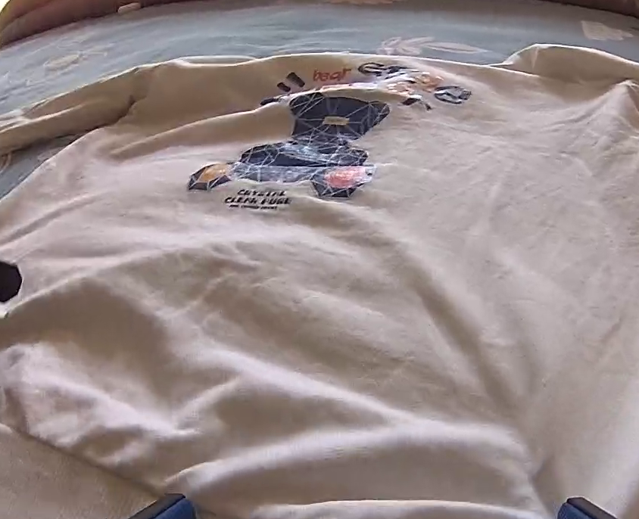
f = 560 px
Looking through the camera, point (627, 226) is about 0.248 metres away.
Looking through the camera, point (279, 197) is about 0.288 metres away.
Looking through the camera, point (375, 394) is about 0.186 metres away.
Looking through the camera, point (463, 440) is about 0.166 metres away.
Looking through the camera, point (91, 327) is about 0.226 metres away.
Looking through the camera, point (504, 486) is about 0.153 metres away.
